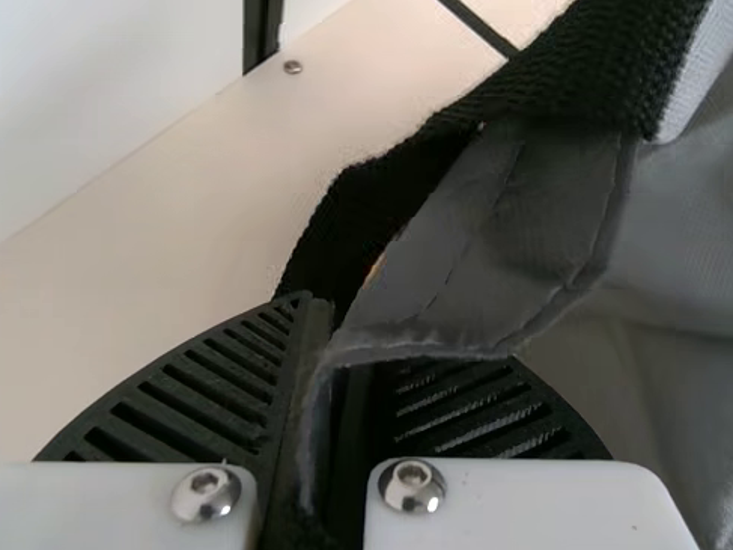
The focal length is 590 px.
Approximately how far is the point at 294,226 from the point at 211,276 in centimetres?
6.8

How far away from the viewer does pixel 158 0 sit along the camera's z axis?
323mm

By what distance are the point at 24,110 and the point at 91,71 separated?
4.1cm

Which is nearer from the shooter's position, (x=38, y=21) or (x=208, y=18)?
(x=38, y=21)

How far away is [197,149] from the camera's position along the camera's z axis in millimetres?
426

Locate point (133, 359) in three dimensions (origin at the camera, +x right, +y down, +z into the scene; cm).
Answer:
(-14.6, 5.3, 37.4)

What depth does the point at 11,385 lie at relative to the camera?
0.355 meters

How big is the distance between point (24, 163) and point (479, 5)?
0.399 metres

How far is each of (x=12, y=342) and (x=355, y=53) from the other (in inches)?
12.87

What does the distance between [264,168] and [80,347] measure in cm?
17.2

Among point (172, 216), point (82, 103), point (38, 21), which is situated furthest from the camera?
point (172, 216)

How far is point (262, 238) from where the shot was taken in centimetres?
41.6

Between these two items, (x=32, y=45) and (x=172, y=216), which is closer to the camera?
(x=32, y=45)

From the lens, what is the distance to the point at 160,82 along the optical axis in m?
0.380

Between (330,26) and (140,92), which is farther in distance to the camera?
(330,26)

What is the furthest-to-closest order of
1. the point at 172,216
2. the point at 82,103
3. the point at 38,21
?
the point at 172,216, the point at 82,103, the point at 38,21

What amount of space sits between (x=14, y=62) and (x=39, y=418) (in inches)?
7.90

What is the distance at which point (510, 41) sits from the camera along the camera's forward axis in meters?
0.523

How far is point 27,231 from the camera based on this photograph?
0.384 meters

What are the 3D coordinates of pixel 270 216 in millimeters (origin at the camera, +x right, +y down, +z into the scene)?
(-69, -42, 422)

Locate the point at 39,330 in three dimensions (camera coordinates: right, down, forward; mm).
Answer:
(-201, 34, 368)

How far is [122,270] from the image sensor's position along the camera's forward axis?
15.32 inches

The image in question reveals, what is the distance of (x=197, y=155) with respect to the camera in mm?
425
